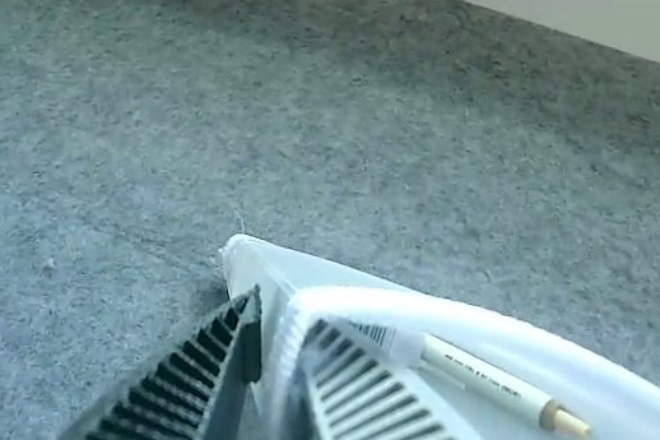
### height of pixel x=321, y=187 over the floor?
0.0 centimetres

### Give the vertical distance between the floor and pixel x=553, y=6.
1.6 centimetres

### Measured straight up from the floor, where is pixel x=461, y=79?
0.0 centimetres

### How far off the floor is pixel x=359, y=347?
18.2 centimetres

